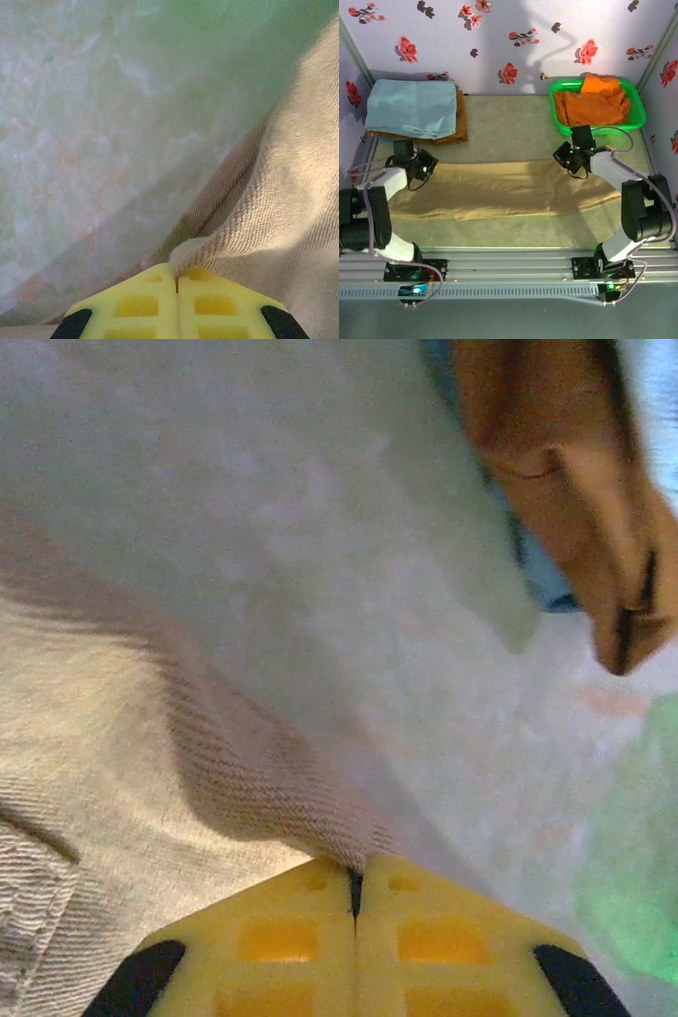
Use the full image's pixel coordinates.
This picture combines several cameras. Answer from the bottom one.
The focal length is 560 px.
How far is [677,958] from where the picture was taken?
480 millimetres

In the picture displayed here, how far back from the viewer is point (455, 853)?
0.686ft

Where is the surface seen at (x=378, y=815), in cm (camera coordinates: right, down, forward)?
(1.3, 4.3, 17.4)

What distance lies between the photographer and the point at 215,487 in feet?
0.385

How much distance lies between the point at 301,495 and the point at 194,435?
29 mm

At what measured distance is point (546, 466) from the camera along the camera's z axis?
0.136 m

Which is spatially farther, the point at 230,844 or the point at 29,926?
the point at 230,844

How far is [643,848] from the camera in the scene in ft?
1.159

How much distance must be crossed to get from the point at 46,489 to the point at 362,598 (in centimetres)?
7.9

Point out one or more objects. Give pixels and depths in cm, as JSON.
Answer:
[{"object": "trousers", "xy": [69, 763], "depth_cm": 11.9}, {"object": "brown cloth", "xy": [576, 482], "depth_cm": 13.6}]

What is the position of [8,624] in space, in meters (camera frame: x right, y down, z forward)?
(-0.062, -0.010, 0.105)

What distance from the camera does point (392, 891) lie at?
77mm

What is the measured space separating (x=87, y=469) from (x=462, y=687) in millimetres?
130

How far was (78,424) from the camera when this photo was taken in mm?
99

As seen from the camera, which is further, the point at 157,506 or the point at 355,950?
the point at 157,506

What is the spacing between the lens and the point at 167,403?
107 mm

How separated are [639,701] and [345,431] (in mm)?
237

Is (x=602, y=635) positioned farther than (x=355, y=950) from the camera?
Yes
